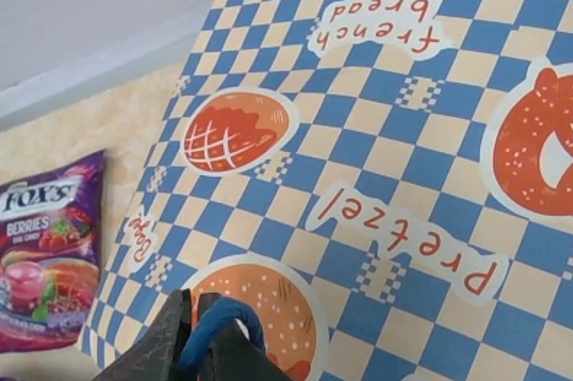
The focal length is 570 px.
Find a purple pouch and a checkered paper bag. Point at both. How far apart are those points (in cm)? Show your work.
Purple pouch: at (44, 275), depth ≈ 46.8 cm
Checkered paper bag: at (414, 152), depth ≈ 15.5 cm
Offset in the image plane ≈ 20.3 cm
Depth offset = 46.8 − 15.5 = 31.3 cm
Distance = √(offset in the image plane² + depth offset²) = √(20.3² + 31.3²) = 37.3 cm
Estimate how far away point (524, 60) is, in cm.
15.1
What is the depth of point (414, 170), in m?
0.15
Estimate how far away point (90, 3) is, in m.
0.47
